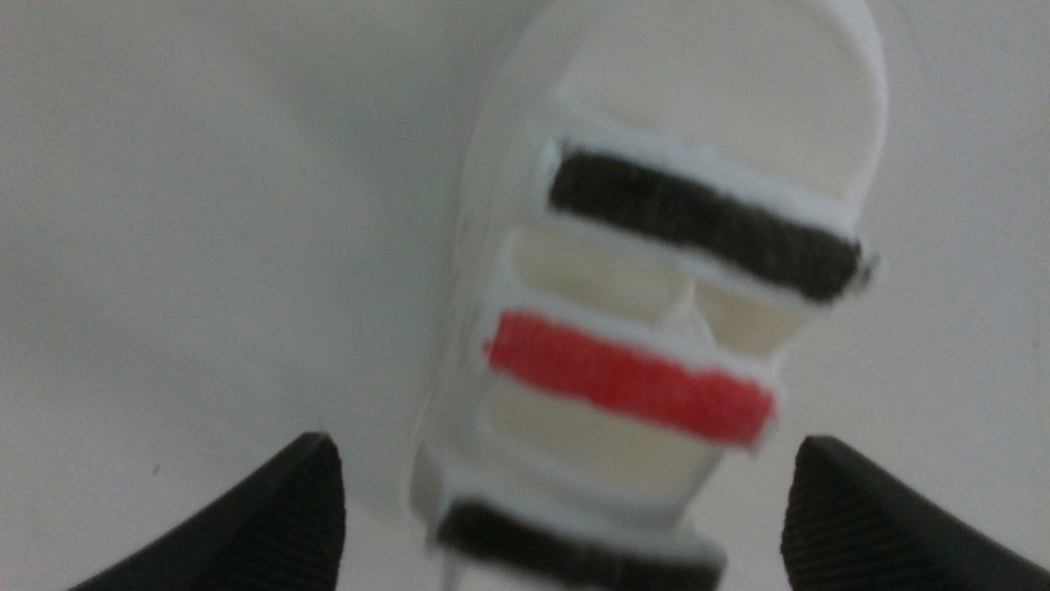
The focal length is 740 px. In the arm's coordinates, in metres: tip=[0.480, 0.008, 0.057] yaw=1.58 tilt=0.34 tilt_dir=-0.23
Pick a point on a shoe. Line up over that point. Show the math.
Shoe: at (658, 312)
Going straight down, the gripper lands at: (566, 492)
Offset right in the picture ≈ 0.011 m
Offset up in the picture ≈ 0.030 m
Picture right, in the arm's axes = (cos(yaw), sin(yaw)) = (cos(1.58), sin(1.58)) = (-0.009, 1.000)
Picture up, in the arm's axes = (-sin(yaw), cos(yaw)) = (-1.000, -0.009)
Move = offset right × picture right + offset up × picture up = 0.011 × (-0.009, 1.000) + 0.030 × (-1.000, -0.009) = (-0.030, 0.011) m
New position = tip + move = (0.480, 0.008) + (-0.030, 0.011) = (0.450, 0.019) m
Distance to move = √((-0.030)² + 0.011²) = 0.032 m
Lined up before moving (within 0.02 m)? 0.032 ≥ 0.02, so no
